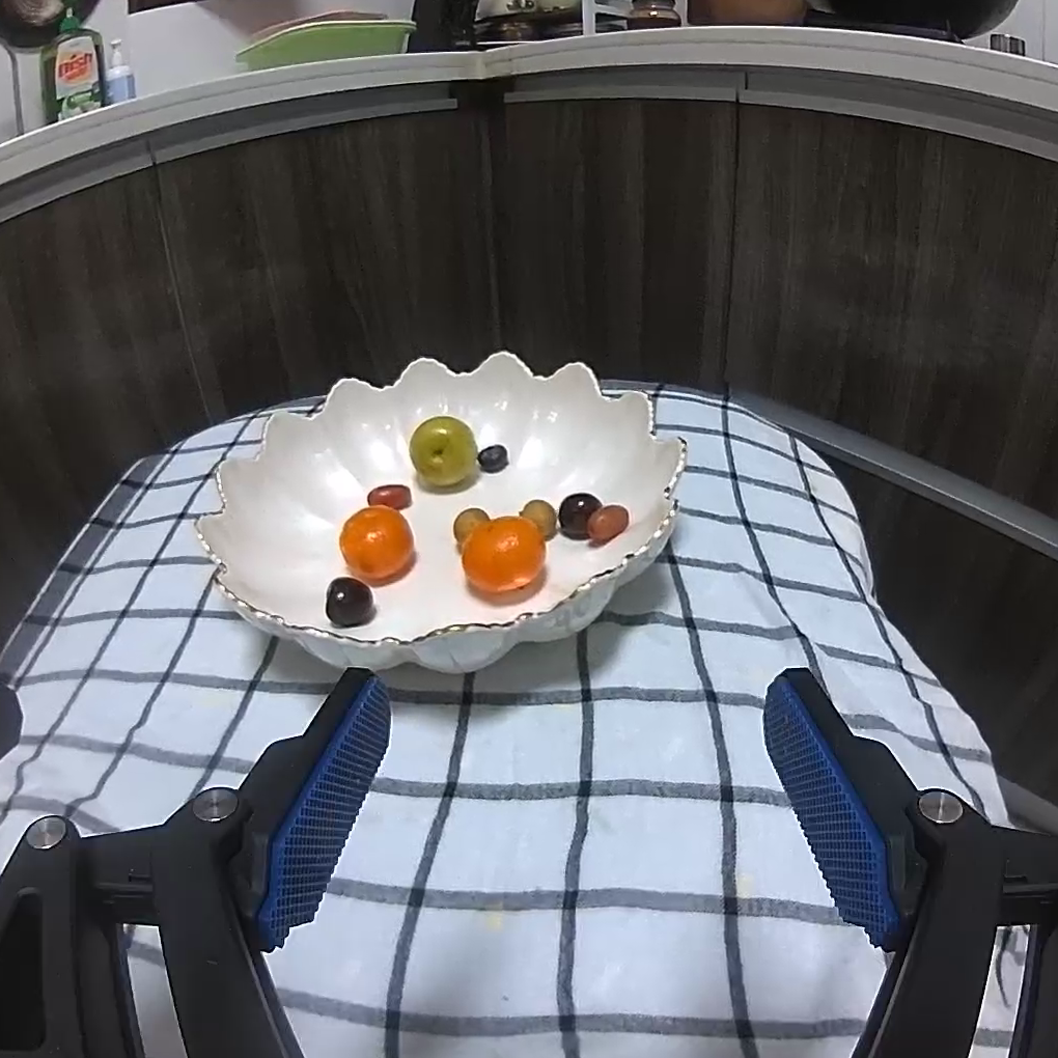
To grasp the green apple @ (443, 444), what opening width is needed? Spell it out. Five centimetres.
Which of these is closer to the viewer: the white scalloped dish @ (576, 439) or the checked cloth @ (576, 921)? The checked cloth.
I want to know how far the green apple @ (443, 444) is from the camera. Spell it out. Forty-two centimetres.
